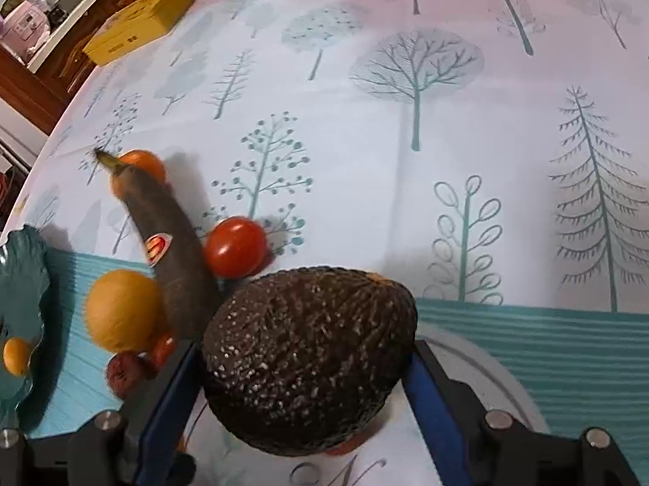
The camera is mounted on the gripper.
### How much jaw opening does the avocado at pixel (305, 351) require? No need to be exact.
6cm

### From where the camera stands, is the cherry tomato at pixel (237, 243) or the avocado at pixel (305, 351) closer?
the avocado

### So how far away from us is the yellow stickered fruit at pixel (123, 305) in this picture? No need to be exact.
19cm

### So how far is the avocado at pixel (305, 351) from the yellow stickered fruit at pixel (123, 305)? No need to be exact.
13cm

